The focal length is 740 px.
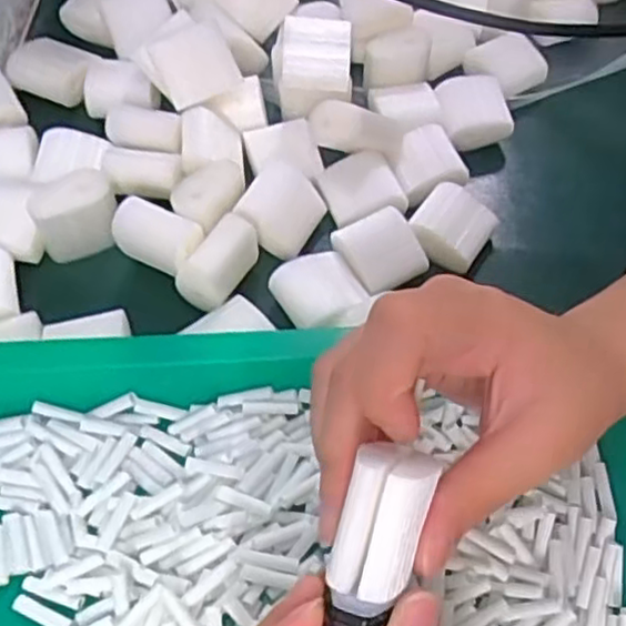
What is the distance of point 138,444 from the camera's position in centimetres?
31.5

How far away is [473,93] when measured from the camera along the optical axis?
1.294ft

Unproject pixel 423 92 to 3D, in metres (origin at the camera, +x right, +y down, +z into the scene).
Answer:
(0.060, -0.118, 0.394)

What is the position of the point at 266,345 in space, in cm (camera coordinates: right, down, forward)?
(-1.7, 1.3, 30.7)

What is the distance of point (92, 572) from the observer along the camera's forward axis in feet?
0.94

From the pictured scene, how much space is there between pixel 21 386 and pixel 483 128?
9.94 inches

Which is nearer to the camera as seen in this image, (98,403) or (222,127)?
(98,403)

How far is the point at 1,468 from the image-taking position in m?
0.31

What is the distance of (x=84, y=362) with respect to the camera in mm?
311

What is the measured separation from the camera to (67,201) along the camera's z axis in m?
0.34

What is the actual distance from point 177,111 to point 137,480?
0.18m

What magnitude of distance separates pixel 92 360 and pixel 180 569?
9.0cm

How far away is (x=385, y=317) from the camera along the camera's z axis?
0.19 m

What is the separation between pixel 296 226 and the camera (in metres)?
0.36

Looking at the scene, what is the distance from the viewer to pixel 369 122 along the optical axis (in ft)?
1.21

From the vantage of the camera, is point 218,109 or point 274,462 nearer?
point 274,462

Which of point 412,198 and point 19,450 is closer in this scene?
point 19,450

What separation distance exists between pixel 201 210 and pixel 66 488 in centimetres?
12.9

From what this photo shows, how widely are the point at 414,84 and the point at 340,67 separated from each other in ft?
0.18

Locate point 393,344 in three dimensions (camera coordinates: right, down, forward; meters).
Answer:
(0.021, 0.008, 0.187)

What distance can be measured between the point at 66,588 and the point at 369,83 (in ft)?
0.93
